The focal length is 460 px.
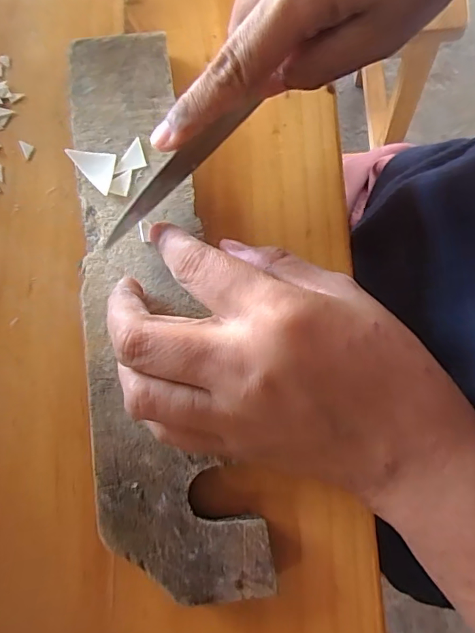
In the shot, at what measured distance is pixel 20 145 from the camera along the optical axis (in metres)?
0.238

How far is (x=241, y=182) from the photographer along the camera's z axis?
23.6cm

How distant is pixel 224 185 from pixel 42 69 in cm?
11.8

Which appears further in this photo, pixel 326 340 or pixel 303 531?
pixel 303 531

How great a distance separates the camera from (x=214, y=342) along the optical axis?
16.1cm

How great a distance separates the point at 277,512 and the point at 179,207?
0.475ft

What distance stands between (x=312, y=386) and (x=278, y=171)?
126mm

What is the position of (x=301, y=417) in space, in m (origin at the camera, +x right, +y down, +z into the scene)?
(0.022, 0.035, 0.162)

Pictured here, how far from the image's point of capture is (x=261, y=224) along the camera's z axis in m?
0.233

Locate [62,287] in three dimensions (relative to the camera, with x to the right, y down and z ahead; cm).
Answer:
(-8.3, -1.4, 22.1)

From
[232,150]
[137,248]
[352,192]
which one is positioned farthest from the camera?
[352,192]

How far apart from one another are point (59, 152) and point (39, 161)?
0.012m

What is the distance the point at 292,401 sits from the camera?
0.523 feet

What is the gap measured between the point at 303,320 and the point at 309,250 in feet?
0.262

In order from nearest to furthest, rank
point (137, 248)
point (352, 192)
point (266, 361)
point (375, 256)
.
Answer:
point (266, 361)
point (137, 248)
point (375, 256)
point (352, 192)

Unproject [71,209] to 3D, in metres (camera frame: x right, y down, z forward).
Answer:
(-0.083, -0.054, 0.233)

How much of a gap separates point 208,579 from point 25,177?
206mm

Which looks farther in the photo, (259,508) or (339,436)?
(259,508)

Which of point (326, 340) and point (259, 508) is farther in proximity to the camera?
point (259, 508)

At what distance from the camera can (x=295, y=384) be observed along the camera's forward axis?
15.7 centimetres

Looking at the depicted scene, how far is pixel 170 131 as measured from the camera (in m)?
0.190

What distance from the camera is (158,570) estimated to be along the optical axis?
185 millimetres

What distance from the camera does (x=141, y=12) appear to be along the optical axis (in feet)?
0.840
